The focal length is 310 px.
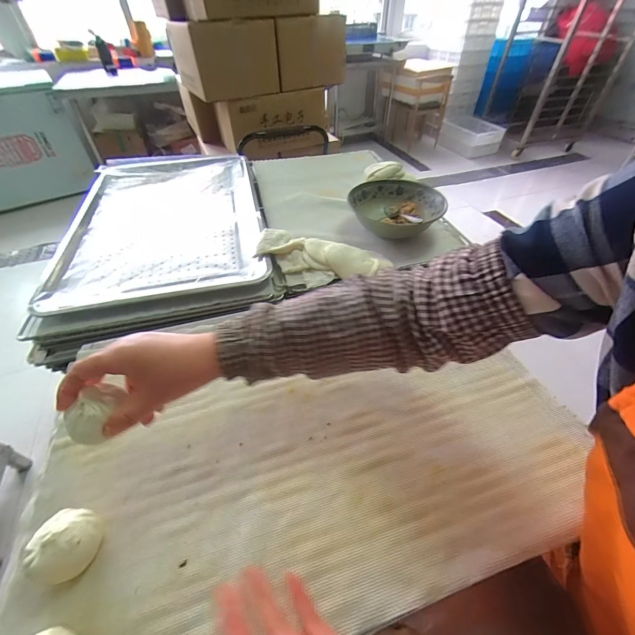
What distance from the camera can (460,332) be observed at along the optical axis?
0.267m

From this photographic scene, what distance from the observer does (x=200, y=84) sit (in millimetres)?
1372

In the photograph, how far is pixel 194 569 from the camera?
0.922 ft

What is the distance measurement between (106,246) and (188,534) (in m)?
0.582

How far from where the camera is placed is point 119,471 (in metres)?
0.341

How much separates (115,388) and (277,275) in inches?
12.77

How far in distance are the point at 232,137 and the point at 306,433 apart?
165.9 centimetres

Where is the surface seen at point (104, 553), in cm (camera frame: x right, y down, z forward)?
(-19.9, 22.1, 29.0)

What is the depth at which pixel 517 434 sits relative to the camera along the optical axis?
1.190ft

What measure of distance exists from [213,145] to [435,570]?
2.086 m

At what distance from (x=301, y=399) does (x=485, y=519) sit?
0.226 m

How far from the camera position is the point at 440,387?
16.06 inches

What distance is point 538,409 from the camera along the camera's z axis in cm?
38.5

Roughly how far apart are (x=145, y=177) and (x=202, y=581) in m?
0.930

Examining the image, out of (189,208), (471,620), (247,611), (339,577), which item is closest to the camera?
(247,611)

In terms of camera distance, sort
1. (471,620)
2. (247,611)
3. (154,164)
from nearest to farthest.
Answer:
(247,611) → (471,620) → (154,164)

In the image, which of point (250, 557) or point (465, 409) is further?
point (465, 409)

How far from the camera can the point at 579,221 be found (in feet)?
0.653

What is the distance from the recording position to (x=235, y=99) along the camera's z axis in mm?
1417

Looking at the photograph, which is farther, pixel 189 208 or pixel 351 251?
pixel 189 208

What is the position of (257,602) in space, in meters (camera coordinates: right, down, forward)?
(-0.042, 0.198, 0.216)

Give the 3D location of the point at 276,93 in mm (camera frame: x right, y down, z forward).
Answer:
(-192, -1043, 1447)

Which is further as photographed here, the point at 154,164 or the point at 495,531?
the point at 154,164
